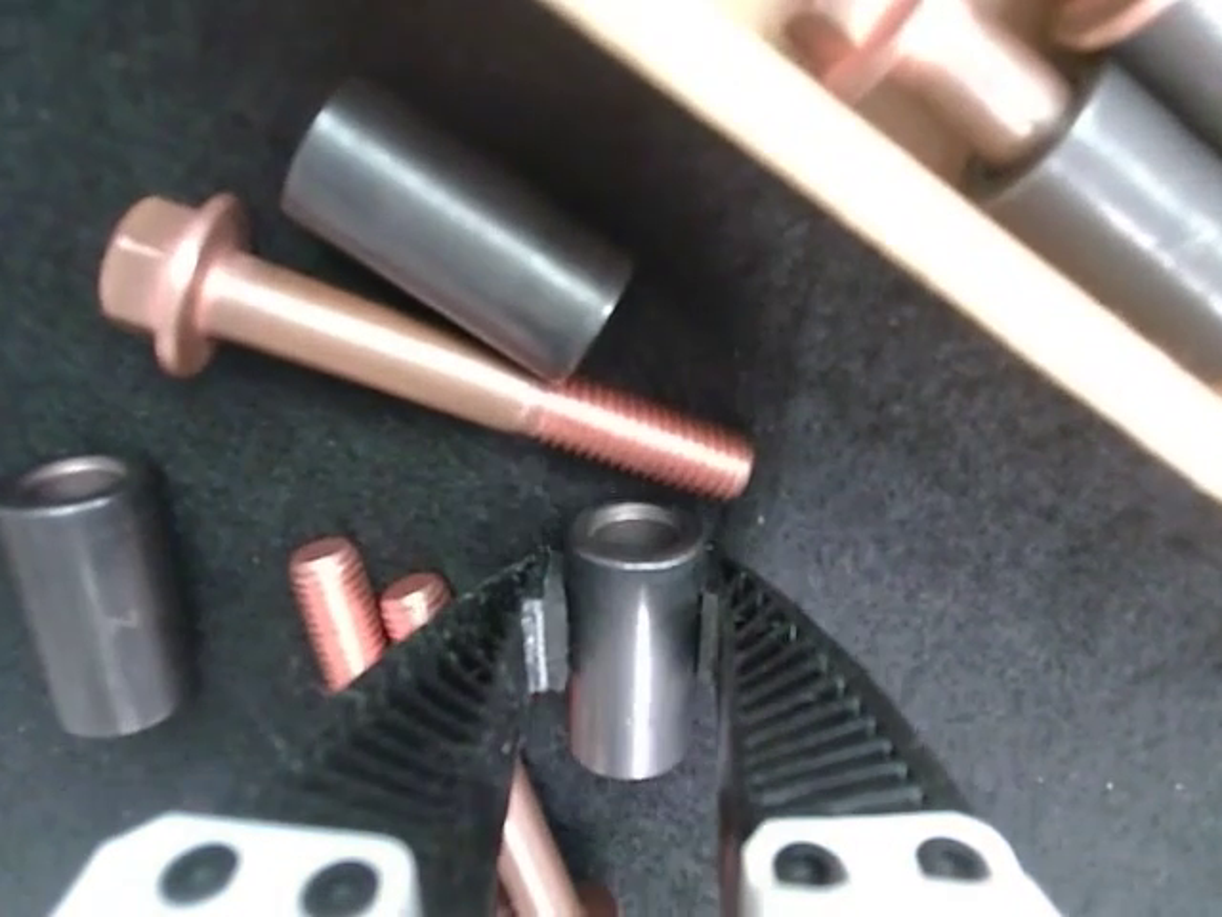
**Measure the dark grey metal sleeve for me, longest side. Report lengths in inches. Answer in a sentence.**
I make the dark grey metal sleeve about 1.5 inches.

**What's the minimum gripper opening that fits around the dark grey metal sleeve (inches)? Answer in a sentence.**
I'd estimate 0.7 inches.

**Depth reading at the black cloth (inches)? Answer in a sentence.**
The black cloth sits about 5.1 inches away.

